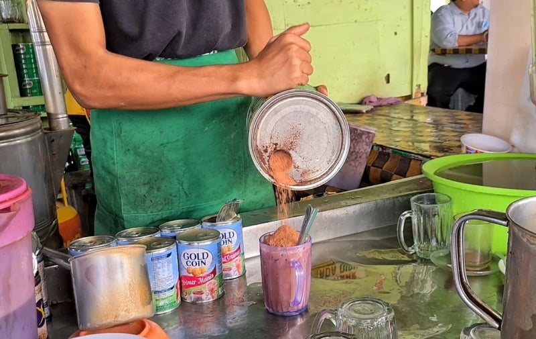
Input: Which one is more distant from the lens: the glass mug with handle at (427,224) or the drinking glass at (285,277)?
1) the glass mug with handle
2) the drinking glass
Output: 1
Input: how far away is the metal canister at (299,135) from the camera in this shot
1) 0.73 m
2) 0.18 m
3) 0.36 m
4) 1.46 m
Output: 4
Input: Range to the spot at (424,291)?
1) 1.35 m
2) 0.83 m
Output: 1
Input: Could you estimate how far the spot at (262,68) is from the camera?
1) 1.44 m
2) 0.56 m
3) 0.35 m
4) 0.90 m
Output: 1
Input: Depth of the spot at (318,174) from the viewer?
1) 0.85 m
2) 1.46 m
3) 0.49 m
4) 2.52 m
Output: 2
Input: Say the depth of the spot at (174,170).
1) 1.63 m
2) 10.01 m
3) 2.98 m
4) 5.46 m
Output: 1
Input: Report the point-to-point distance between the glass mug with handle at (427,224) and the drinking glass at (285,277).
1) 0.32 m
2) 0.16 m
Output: 1
